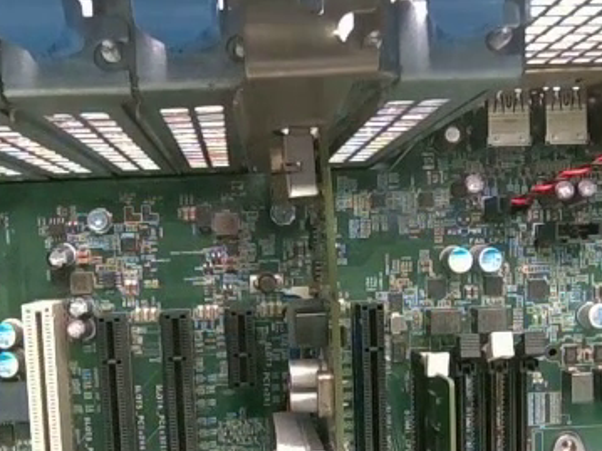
Comparing point (123, 143) and point (342, 203), the smaller distance from the camera belongs to point (123, 143).
From where the picture was taken, point (67, 349) is about 205 mm away.
In this image, the depth of point (518, 37) is roughly 111 mm.
The depth at point (599, 260) is 225 mm.
The distance from the camera to point (502, 304) comes out to 221 mm.
Seen from the camera, point (280, 364) lies at a depth of 214 mm.
